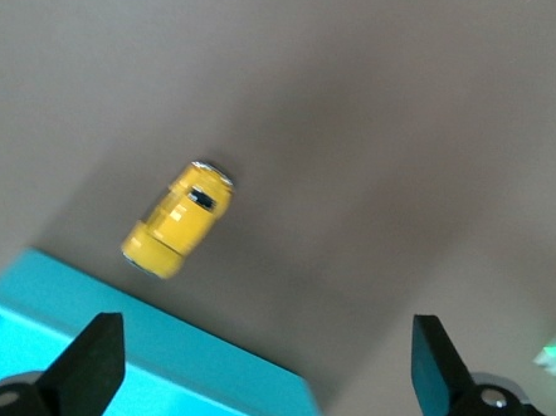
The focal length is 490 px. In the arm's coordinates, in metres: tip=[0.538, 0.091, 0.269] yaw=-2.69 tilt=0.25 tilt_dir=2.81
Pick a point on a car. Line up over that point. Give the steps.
Car: pixel (179, 220)
Spot straight below the gripper: (231, 133)
Offset right in the picture ~ -0.047 m
Offset up in the picture ~ -0.055 m
Picture right, in the arm's axes = (cos(yaw), sin(yaw)) = (cos(-2.69), sin(-2.69)) = (-0.900, -0.436)
Picture up, in the arm's axes = (-sin(yaw), cos(yaw)) = (0.436, -0.900)
Move = offset right * picture right + offset up * picture up = -0.047 * (-0.900, -0.436) + (-0.055) * (0.436, -0.900) = (0.018, 0.070) m
New position = tip + move = (0.538, 0.091) + (0.018, 0.070) = (0.556, 0.161) m
Length of the move = sqrt(0.018**2 + 0.070**2) = 0.072 m
Lined up to begin with (within 0.02 m)? 0.072 >= 0.02, so no
